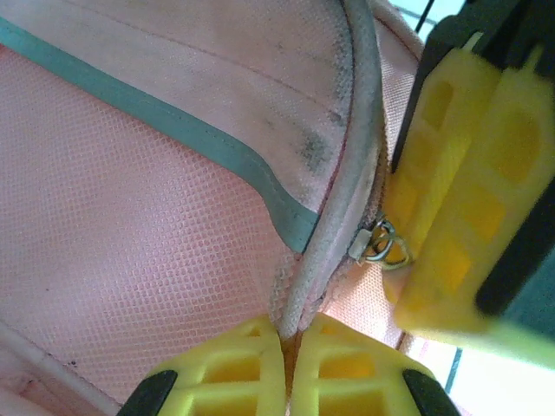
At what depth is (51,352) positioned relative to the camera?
12.0 cm

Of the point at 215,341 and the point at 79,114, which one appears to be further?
the point at 79,114

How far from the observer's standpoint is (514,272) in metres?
0.05

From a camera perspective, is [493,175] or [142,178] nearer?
[493,175]

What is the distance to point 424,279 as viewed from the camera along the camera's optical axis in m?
0.07

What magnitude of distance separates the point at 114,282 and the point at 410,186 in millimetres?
101

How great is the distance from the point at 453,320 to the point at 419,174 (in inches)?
1.38

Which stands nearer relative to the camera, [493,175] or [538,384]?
[493,175]

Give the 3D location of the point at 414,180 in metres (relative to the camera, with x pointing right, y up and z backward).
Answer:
(0.035, 0.007, -0.085)

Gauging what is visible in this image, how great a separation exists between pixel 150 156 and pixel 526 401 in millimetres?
227

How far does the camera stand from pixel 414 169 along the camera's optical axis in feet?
0.28

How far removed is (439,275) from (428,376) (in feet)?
0.06

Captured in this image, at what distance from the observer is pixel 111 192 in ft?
0.41

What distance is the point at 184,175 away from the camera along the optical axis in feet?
0.36

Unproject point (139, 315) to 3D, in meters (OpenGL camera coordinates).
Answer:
(-0.046, -0.036, -0.115)

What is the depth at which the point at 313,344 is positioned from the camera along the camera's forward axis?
0.238 ft

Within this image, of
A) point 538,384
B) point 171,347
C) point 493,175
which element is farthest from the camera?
point 538,384

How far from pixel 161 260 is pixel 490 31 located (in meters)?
0.11

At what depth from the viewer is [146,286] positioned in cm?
11.6

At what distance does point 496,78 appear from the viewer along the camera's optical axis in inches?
2.46

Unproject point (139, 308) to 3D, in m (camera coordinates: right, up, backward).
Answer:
(-0.046, -0.033, -0.116)

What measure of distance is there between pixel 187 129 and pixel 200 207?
0.03m

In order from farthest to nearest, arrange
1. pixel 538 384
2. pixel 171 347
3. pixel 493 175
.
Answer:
pixel 538 384, pixel 171 347, pixel 493 175
